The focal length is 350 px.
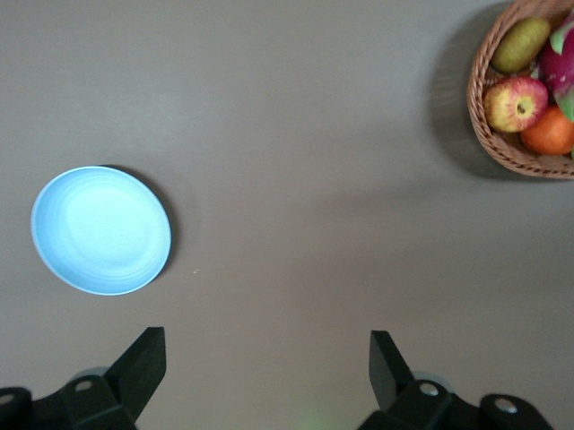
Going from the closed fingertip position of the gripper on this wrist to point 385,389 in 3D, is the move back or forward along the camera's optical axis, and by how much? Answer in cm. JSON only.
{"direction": "back", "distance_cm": 3.9}

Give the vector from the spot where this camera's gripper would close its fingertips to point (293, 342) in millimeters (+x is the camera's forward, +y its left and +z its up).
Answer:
(432, -17, -151)

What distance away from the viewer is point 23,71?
469 millimetres

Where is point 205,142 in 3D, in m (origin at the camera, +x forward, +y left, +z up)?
(0.504, 0.122, 0.110)

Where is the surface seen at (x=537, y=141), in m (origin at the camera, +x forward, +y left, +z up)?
(0.468, -0.337, 0.106)

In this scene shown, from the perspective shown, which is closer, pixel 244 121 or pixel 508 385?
pixel 244 121

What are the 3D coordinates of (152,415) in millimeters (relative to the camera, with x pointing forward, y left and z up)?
(622, 249, -355)

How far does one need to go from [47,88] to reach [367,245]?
516 millimetres

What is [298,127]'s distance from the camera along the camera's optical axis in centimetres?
50.5

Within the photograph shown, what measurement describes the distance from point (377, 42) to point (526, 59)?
19.0 centimetres

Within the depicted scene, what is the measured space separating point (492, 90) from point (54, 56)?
589 mm

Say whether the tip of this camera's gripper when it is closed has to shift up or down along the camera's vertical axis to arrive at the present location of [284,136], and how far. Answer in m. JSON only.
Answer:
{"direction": "up", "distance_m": 0.182}

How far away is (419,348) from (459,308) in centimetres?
9.9

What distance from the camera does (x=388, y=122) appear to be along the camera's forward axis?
1.670 ft

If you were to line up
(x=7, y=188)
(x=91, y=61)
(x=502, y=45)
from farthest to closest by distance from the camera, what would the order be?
(x=7, y=188)
(x=91, y=61)
(x=502, y=45)

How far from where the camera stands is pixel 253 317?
1.903ft

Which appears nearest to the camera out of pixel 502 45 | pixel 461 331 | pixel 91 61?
pixel 502 45

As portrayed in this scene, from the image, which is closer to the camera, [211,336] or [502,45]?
[502,45]

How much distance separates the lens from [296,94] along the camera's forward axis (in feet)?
1.62

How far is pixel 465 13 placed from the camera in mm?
476

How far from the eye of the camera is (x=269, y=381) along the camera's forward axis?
2.015 ft

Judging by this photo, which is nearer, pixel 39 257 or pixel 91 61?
pixel 91 61

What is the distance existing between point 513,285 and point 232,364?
501 mm

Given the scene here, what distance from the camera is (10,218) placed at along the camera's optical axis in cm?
51.8

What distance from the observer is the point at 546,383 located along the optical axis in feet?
2.11

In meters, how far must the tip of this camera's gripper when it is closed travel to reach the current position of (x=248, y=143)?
0.39

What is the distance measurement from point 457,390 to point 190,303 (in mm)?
511
